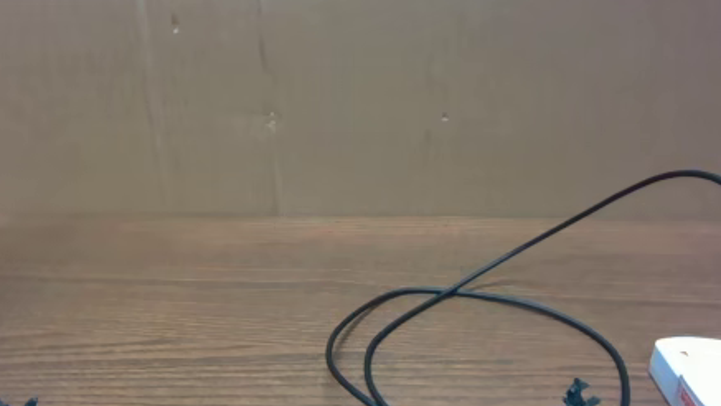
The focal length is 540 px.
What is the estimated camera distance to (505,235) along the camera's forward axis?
0.583m

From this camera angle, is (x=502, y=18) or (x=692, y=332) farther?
(x=502, y=18)

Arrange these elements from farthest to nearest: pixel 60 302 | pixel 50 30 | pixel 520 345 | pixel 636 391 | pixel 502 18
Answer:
pixel 50 30
pixel 502 18
pixel 60 302
pixel 520 345
pixel 636 391

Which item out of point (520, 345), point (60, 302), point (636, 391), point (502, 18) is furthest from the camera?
point (502, 18)

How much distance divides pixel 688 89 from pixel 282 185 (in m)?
0.427

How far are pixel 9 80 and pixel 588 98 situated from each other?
2.184 feet

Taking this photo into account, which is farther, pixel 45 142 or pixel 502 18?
pixel 45 142

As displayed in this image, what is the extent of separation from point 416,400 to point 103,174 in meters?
0.503

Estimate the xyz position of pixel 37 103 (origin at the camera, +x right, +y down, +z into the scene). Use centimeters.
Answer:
(-40.2, -12.5, 63.0)

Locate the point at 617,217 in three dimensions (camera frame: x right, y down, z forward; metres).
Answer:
(0.277, 0.017, 0.617)

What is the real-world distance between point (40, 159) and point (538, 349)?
2.046 ft

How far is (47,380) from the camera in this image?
37.2 cm

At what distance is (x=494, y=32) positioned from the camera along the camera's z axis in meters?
0.564

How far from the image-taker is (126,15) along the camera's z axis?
23.08 inches

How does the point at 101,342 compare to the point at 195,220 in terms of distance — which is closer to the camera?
the point at 101,342

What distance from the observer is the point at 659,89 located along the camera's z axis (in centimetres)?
57.1

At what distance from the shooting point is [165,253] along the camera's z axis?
0.566 m

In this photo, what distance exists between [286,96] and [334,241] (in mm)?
172

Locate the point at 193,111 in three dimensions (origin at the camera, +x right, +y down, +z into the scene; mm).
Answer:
(-196, -108, 618)

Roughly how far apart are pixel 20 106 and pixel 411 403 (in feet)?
1.959

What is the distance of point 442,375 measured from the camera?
37.9 cm

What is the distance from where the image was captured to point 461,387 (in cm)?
36.8

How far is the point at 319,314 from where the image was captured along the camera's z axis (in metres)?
0.451
